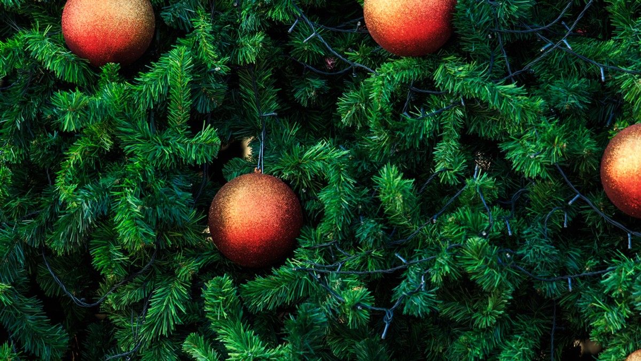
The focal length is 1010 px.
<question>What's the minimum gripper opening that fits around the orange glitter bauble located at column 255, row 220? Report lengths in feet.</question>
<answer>0.5 ft.</answer>
